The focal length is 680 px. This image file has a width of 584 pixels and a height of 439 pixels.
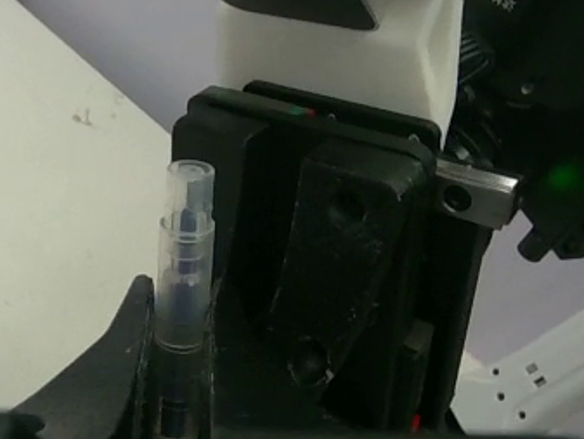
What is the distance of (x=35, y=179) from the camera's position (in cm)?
65.9

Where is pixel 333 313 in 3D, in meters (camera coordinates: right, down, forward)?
(0.008, 0.019, 0.137)

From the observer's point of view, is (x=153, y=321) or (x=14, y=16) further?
(x=14, y=16)

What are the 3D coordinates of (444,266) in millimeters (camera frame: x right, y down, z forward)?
(34, 11, 157)

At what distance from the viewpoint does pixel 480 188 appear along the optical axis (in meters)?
0.142

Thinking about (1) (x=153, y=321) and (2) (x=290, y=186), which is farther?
(2) (x=290, y=186)

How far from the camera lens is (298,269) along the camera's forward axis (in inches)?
5.47

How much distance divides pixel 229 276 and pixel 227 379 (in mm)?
58

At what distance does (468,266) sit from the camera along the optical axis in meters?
0.155

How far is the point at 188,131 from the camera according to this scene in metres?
0.148

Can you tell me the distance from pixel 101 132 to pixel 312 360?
2.233 feet

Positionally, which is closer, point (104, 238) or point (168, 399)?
point (168, 399)

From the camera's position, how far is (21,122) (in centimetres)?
70.5

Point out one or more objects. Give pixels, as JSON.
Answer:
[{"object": "clear cap", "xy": [179, 311]}]

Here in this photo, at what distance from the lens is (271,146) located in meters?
0.147

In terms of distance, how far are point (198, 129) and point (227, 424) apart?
0.279ft

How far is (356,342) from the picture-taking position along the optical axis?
0.506 feet

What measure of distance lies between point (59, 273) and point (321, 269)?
0.510m
